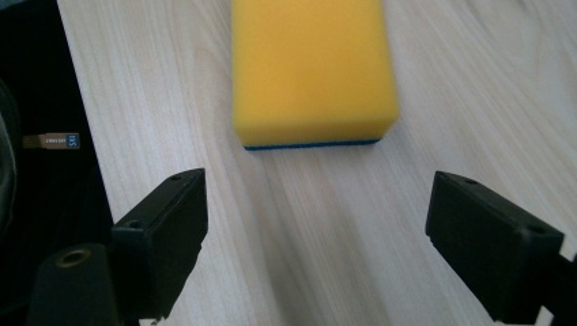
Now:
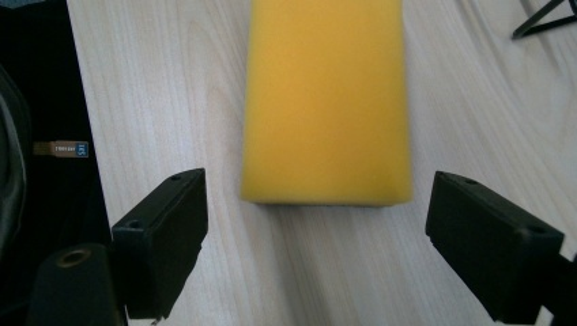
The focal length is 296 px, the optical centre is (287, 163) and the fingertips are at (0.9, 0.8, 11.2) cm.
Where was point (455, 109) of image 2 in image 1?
[433, 50]
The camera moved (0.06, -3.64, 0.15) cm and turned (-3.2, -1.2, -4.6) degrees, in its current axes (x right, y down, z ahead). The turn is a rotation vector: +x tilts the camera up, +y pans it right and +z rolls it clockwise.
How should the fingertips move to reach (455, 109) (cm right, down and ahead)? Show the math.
Match in image 1: (433, 50)
Lens distortion: small
Without the rotation = (433, 50) rotated by (3.2, 1.2, 4.6) degrees = (454, 42)
Disparity in y = 42 - 109 = -67 px
Pixels from centre = 42 - 163 = -121 px
Depth = (focal length * move down - pixels from centre * move ahead) / disparity = (296 * (-3.64) - (-121) * 0.15) / (-67) = (-1077.44 - (-18.15)) / (-67) = -1059.29 / (-67) = 15.8 cm
Right of the camera = (x - centre x) * depth / focal length = (455 - 287) * 15.8 / 296 = 9.0 cm
Down from the camera = (y - centre y) * depth / focal length = (109 - 163) * 15.8 / 296 = -2.9 cm
From the fingertips = (right, down, depth) - fingertips = (9.0, -2.9, 15.8) - (0.9, 0.8, 11.2) = (8.1, -3.7, 4.6) cm
Between the fingers? no
